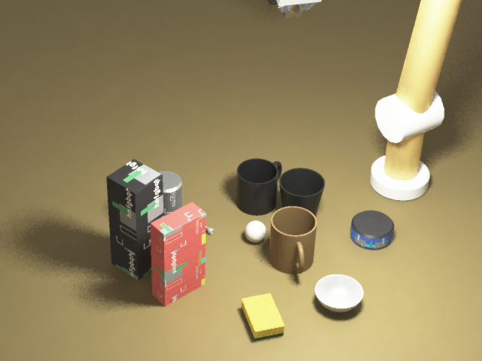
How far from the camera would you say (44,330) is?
2011 millimetres

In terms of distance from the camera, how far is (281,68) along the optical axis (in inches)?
106.43

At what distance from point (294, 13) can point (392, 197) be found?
0.494 metres

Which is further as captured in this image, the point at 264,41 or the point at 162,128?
the point at 264,41

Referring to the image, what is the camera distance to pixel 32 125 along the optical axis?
2493mm

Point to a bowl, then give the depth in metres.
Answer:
[339,292], 2.101 metres

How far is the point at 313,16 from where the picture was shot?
9.510 feet

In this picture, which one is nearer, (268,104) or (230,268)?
(230,268)

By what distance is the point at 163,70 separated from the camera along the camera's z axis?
268.1 cm

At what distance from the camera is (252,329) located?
78.89 inches

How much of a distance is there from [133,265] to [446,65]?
1046 mm

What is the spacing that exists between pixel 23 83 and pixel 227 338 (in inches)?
36.68

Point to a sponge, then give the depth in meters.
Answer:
(262,317), 2.015 meters

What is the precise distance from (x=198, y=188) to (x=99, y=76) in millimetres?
479

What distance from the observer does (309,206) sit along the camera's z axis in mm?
2208

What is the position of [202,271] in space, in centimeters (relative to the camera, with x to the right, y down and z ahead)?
(-7.1, 16.9, 208.8)

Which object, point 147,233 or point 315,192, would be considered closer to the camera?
point 147,233

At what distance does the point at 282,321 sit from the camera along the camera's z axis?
6.587 feet

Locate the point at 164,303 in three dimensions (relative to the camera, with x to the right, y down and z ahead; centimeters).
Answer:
(-14.1, 22.7, 206.3)
